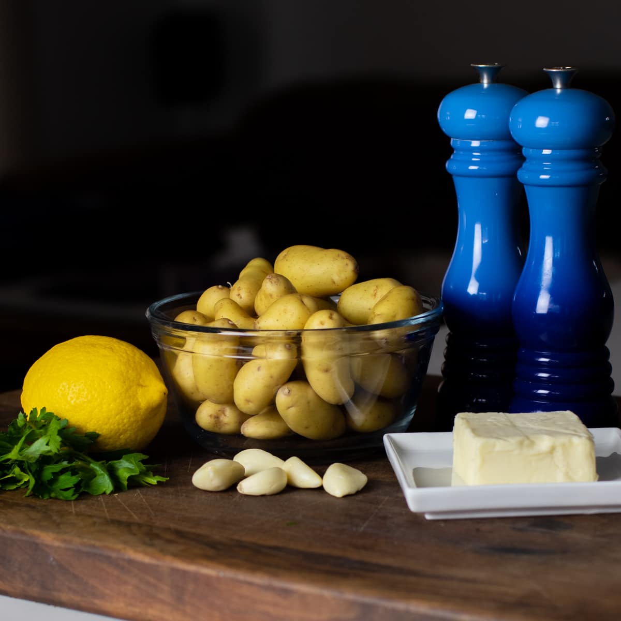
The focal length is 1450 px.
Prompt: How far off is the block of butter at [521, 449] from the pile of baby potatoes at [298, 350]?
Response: approximately 0.13 m

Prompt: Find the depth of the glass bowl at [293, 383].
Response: approximately 0.78 m

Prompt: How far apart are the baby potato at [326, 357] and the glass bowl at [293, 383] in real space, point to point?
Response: approximately 0.02 m

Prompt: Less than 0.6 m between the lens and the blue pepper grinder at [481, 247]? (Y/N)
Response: N

